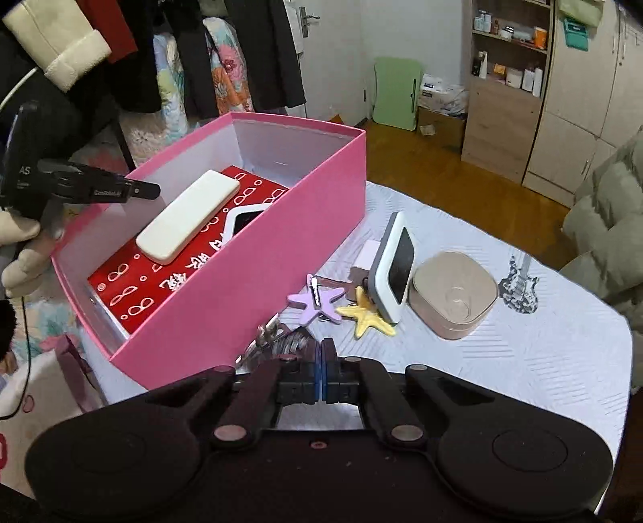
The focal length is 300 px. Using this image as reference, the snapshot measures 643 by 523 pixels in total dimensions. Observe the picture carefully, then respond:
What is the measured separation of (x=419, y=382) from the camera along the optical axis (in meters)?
0.081

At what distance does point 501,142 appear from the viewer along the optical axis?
56.63 inches

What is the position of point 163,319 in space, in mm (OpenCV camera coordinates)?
(-90, 22, 160)

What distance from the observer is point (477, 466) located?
0.043 meters

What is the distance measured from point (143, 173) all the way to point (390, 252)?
0.275 m

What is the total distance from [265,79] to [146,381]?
3.185 ft

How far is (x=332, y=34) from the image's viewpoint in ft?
4.630

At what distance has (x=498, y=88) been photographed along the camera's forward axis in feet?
3.990

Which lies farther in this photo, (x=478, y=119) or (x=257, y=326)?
(x=478, y=119)

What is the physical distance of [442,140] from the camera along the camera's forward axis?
5.911 feet

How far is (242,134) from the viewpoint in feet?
1.180

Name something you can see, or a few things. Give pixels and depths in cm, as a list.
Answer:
- yellow starfish [367,317]: 25.1 cm
- guitar-shaped trinket [517,284]: 26.8 cm
- beige case [453,293]: 23.7 cm
- pink box [282,257]: 23.6 cm
- purple star clip [315,301]: 26.8 cm

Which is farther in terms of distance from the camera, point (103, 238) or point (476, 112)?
point (476, 112)

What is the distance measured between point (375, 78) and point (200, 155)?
7.198 ft

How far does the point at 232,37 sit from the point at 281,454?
108.5 centimetres

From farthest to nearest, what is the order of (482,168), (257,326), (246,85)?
1. (482,168)
2. (246,85)
3. (257,326)

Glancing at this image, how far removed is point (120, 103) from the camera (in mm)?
541

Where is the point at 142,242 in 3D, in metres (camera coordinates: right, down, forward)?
(-0.184, -0.041, 0.279)
